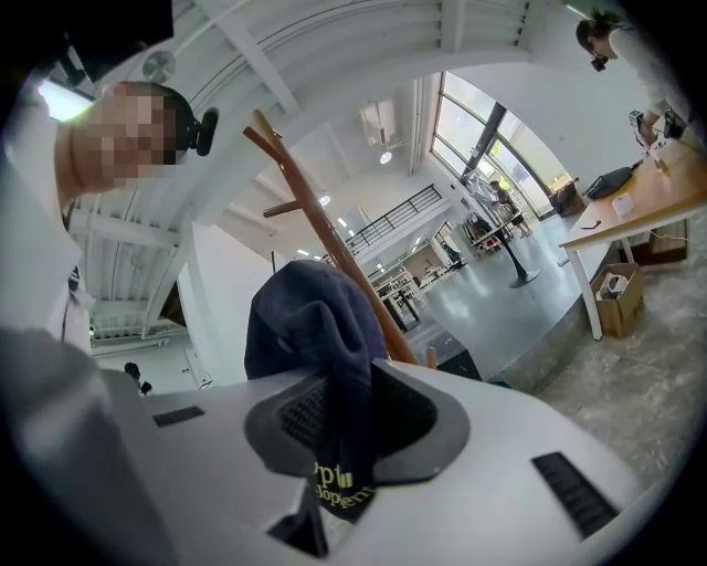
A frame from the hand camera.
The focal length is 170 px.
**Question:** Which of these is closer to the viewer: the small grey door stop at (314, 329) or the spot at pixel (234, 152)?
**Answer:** The camera can't see the small grey door stop from here.

